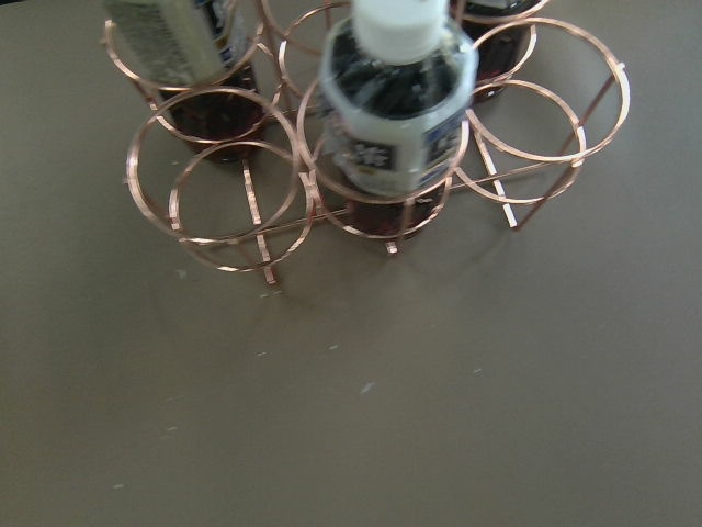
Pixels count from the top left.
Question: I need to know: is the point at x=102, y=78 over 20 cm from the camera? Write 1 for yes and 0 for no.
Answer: 1

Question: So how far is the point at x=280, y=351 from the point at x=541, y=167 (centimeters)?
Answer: 23.4 cm

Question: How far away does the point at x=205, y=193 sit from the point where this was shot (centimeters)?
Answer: 40.3 cm

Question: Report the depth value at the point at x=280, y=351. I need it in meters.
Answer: 0.368 m

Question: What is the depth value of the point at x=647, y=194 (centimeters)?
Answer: 36.2 cm

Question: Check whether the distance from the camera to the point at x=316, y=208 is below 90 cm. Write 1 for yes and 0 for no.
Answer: 1

